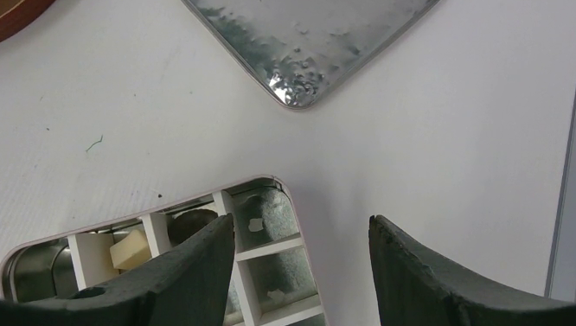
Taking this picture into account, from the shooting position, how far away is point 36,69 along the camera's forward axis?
1.014 feet

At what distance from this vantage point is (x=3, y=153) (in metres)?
0.295

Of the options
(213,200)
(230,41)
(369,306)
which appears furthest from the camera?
(230,41)

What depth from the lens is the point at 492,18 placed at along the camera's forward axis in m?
0.317

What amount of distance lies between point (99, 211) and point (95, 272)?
64mm

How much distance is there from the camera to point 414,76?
0.306m

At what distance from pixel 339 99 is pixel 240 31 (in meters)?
0.099

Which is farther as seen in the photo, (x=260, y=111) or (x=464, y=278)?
(x=260, y=111)

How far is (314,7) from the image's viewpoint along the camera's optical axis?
1.041 feet

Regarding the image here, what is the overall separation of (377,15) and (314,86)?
0.083m

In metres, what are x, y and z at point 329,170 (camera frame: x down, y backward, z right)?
(0.006, -0.291, 0.032)

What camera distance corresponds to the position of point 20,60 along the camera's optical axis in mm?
311

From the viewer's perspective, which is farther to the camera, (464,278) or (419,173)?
(419,173)

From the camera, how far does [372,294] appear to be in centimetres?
27.2

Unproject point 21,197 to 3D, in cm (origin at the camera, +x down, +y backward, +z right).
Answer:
(2.6, -28.8, -20.1)

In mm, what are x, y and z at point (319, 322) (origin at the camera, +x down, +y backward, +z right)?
(117, -266, 23)

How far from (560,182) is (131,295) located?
1.087 feet

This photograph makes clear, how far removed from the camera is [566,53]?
12.24 inches

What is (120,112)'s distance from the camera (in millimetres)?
301

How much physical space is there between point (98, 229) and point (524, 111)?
0.333 metres

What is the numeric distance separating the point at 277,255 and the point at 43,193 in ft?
0.601

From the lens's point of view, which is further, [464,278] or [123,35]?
[123,35]

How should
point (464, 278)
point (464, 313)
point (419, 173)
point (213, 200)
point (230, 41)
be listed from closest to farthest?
point (464, 313) → point (464, 278) → point (213, 200) → point (419, 173) → point (230, 41)
